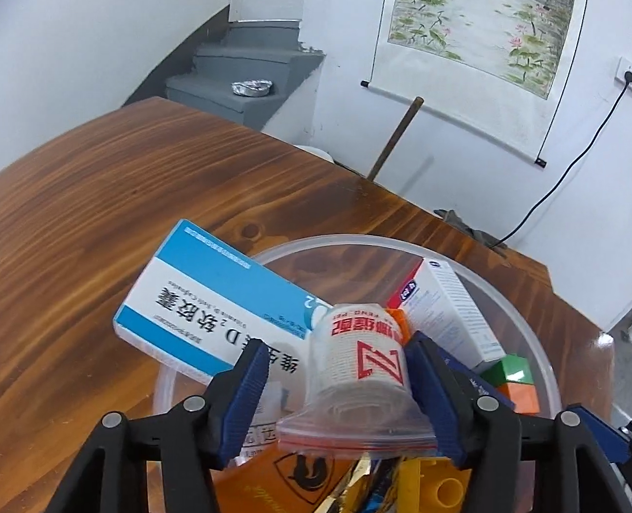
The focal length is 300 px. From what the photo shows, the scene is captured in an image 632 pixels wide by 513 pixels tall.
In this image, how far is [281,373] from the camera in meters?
0.124

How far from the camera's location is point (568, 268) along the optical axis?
821 millimetres

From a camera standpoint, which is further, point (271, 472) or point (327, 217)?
point (327, 217)

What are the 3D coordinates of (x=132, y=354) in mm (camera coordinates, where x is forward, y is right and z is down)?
(160, -120, 61)

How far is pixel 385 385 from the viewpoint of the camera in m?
0.085

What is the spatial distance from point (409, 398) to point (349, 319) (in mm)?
38

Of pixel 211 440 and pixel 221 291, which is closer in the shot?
pixel 211 440

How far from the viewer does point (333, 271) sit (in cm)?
20.4

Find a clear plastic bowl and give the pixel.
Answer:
[343,238]

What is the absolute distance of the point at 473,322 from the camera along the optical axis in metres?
0.143

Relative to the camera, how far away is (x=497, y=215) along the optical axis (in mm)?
978

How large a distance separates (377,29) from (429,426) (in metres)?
1.296

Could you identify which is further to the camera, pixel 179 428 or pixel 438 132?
pixel 438 132

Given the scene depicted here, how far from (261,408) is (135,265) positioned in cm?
17.2

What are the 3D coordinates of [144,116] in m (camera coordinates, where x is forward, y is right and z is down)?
(0.477, -0.343, -0.278)

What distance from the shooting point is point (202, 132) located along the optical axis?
412mm

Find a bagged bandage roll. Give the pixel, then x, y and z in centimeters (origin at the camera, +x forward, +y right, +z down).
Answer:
[360, 357], at (9.4, 1.4, 3.3)

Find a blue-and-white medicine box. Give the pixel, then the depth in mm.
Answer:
[197,313], 120 mm

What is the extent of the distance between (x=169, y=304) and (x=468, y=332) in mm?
144

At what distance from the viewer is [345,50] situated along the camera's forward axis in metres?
1.079
